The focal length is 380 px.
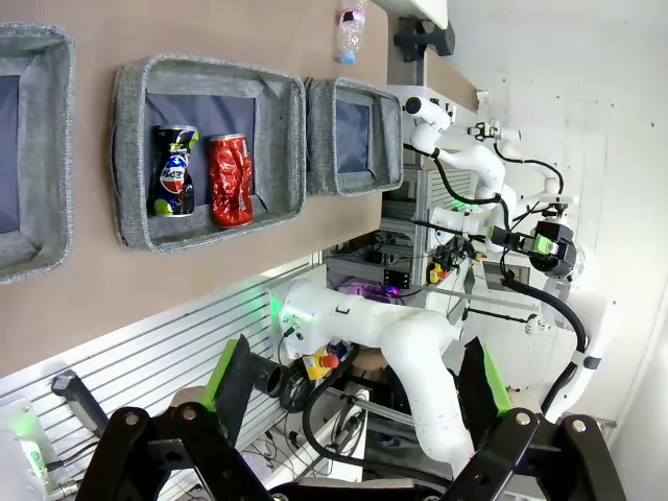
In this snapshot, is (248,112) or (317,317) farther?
(317,317)

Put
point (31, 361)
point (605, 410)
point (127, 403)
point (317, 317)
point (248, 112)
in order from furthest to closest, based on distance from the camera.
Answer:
1. point (605, 410)
2. point (317, 317)
3. point (127, 403)
4. point (248, 112)
5. point (31, 361)

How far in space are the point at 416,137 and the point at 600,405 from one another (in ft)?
11.162

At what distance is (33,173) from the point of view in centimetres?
29.0

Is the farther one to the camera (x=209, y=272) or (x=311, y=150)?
(x=311, y=150)

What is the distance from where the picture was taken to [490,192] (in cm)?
153.2

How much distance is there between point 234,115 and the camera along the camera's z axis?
0.525 m

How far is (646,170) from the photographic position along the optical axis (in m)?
2.452

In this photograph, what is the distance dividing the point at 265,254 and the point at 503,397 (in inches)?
22.92

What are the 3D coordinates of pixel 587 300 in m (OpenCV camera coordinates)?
(0.476, 0.085, 0.620)

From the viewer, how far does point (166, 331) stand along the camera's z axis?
2.141 feet

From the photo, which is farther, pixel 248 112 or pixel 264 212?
pixel 264 212

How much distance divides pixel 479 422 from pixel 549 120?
357.7 cm

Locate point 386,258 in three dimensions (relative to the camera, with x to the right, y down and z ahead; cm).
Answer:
(33.3, 1.8, 267.8)

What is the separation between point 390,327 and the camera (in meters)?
0.777

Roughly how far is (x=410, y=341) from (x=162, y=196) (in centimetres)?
53.9

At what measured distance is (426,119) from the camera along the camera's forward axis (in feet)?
4.400

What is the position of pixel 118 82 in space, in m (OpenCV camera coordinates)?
(-0.250, -0.195, 0.345)

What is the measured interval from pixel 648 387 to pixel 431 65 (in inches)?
124.63

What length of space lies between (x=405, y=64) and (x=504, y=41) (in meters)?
1.037

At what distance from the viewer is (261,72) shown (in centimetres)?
46.1

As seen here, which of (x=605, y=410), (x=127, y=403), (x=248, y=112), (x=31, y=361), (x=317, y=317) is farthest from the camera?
(x=605, y=410)

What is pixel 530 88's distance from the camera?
2.920m
